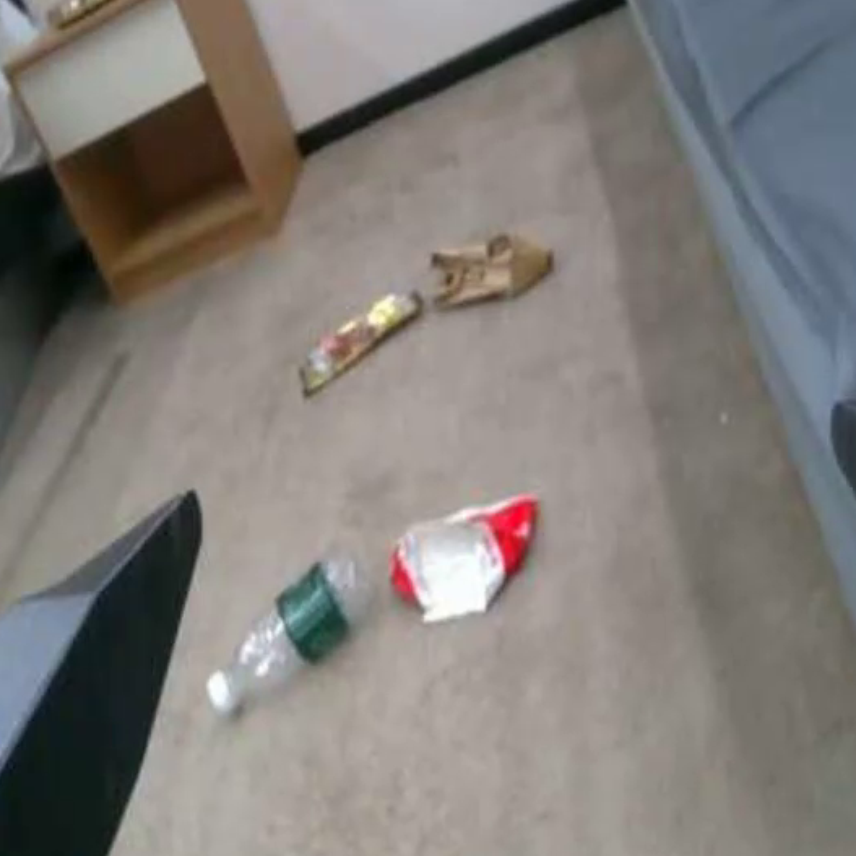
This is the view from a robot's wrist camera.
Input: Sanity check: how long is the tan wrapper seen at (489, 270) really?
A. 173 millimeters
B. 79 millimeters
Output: A. 173 millimeters
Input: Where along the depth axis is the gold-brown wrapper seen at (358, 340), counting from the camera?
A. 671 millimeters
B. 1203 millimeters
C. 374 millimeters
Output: B. 1203 millimeters
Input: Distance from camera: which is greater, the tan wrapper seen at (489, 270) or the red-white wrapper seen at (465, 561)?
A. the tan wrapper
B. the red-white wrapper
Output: A. the tan wrapper
